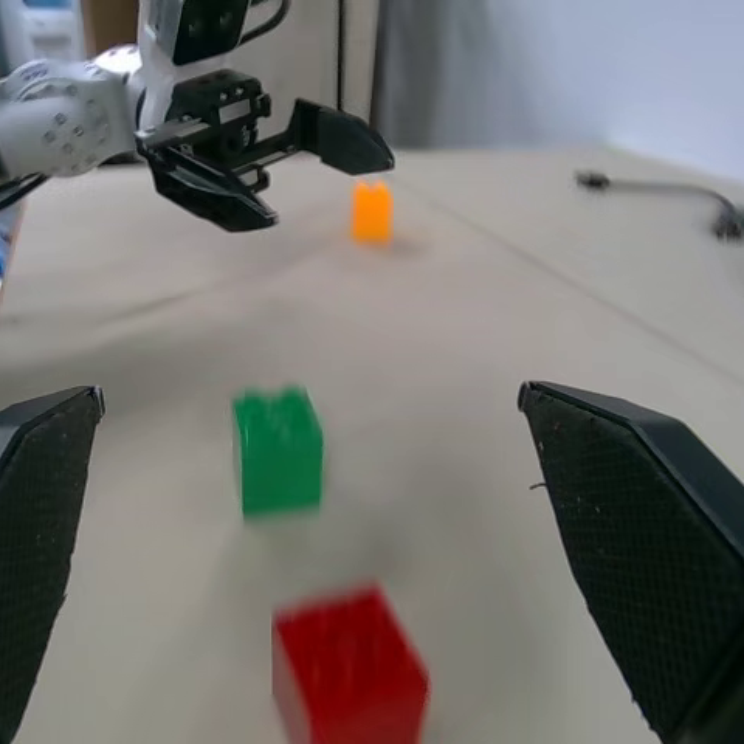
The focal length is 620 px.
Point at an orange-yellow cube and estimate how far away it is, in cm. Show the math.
Pixel: (374, 210)
Endpoints: (351, 213), (392, 213)
Size in the image = 392 - 351 = 41 px
Physical size: about 3.5 cm
Distance = focal length * physical size / size in the image = 620 * 3.5 / 41 = 52.9 cm
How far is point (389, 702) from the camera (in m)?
0.144
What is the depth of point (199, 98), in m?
0.322
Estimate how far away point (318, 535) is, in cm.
23.9
